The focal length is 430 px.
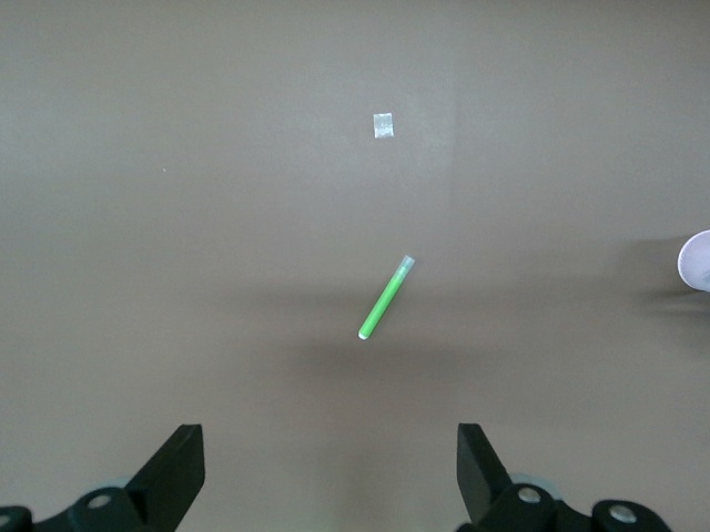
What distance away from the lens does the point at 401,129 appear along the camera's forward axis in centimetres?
55.8

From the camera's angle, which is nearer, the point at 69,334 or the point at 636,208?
the point at 636,208

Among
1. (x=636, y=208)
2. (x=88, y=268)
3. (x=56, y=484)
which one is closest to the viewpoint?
(x=636, y=208)

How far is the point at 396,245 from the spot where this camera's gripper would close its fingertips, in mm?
435

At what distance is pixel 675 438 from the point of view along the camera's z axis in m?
0.604

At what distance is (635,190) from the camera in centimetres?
55.3

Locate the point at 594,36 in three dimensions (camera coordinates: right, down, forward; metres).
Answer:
(0.291, -0.290, 0.526)

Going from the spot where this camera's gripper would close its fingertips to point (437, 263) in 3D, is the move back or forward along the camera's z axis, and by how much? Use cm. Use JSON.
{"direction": "forward", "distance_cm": 42.0}

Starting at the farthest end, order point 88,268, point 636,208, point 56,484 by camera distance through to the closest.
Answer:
point 56,484 → point 88,268 → point 636,208

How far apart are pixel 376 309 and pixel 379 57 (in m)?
0.329

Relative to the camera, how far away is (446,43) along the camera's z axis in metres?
0.538

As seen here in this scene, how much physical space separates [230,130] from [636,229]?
0.553 metres

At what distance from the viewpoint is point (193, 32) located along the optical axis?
1.818 feet

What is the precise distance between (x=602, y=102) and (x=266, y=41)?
435mm

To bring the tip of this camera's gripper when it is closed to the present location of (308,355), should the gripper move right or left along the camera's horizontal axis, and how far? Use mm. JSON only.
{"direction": "left", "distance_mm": 61}

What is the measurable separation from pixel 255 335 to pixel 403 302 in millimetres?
216

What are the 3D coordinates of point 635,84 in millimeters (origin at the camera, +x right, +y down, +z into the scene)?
(346, -233, 532)

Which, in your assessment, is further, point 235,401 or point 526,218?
point 235,401

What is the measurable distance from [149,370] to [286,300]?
0.780ft

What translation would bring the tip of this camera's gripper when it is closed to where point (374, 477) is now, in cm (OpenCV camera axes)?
(3.4, 24.7, 47.7)

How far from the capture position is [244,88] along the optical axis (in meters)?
0.562

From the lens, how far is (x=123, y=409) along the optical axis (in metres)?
0.648

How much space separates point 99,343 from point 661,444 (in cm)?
82.9

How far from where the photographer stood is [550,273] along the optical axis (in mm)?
577

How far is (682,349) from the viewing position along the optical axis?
1.913 feet

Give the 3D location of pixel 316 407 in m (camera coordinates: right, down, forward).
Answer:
(-0.061, 0.200, 0.629)

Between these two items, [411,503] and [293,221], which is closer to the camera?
[293,221]
